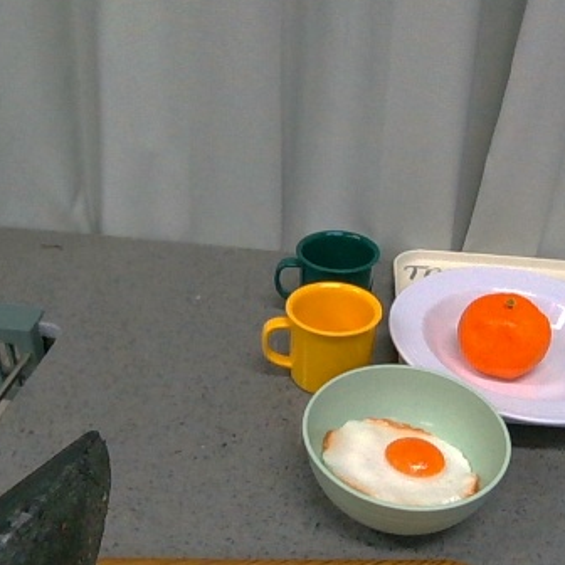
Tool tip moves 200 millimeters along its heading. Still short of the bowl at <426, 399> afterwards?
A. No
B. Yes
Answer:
B.
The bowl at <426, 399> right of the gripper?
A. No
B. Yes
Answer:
B.
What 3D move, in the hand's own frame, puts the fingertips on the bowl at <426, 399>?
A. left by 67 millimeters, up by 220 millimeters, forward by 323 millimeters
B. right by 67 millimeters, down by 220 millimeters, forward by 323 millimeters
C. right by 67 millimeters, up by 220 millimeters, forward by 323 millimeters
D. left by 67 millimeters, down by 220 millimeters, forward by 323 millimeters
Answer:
B.
